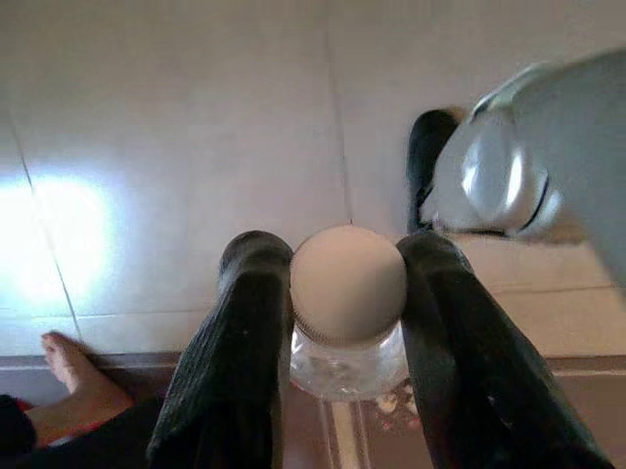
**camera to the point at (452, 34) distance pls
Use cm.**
Close to 53.2 centimetres.

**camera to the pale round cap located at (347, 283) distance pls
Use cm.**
Close to 8.6 centimetres.

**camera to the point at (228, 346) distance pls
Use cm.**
Close to 6.0 centimetres.

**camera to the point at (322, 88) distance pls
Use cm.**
Close to 58.1 centimetres.

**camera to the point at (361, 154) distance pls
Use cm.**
Close to 59.4 centimetres.

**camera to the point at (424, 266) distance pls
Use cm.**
Close to 8.1 centimetres.

